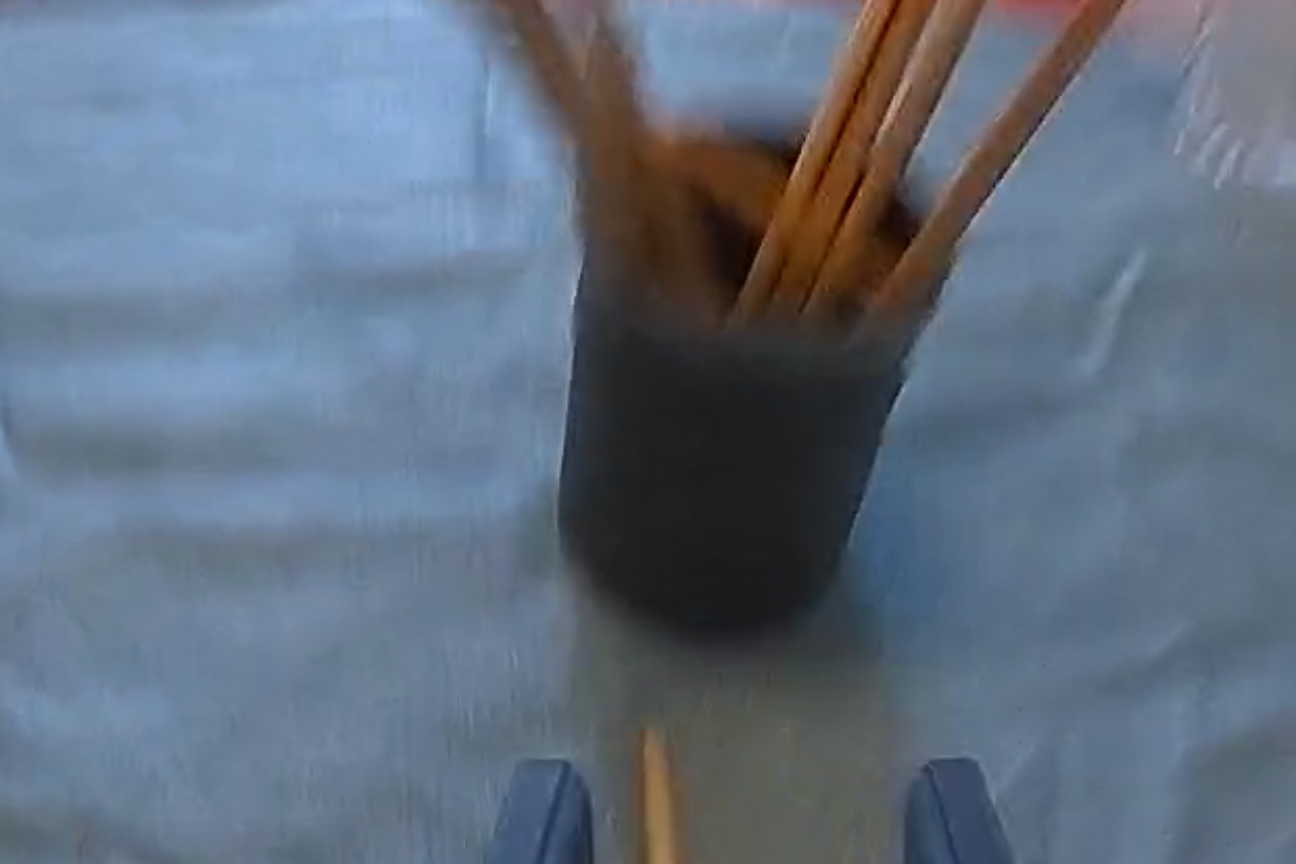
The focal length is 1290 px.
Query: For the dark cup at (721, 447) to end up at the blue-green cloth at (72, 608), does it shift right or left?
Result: Left.
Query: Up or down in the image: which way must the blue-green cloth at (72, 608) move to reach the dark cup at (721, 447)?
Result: Up.
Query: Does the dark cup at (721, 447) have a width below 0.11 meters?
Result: Yes.
